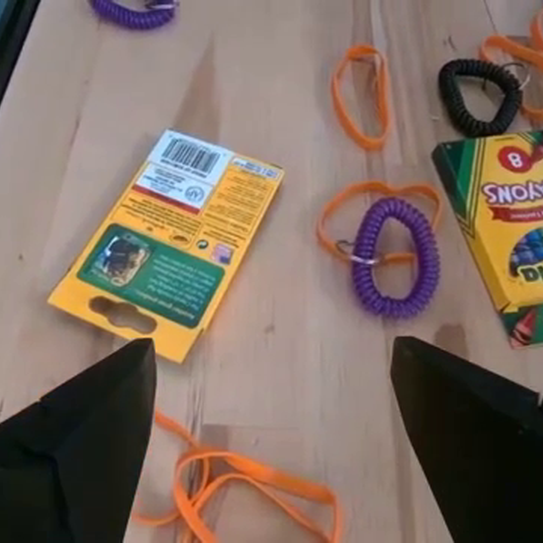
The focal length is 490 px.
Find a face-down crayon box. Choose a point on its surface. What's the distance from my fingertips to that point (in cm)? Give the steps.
Where the fingertips would meet: at (285, 352), depth ~ 10.9 cm
Face-down crayon box: at (168, 242), depth ~ 23.7 cm
Forward = object depth - fingertip depth = 23.7 - 10.9 = 12.8 cm
Right of the fingertips ~ -4.4 cm
Down from the fingertips ~ -3.2 cm
Distance = sqrt(forward**2 + right**2 + down**2) = sqrt(12.8**2 + (-4.4)**2 + (-3.2)**2) = 13.9 cm
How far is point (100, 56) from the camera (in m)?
0.311
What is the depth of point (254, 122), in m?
0.285
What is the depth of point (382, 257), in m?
0.241
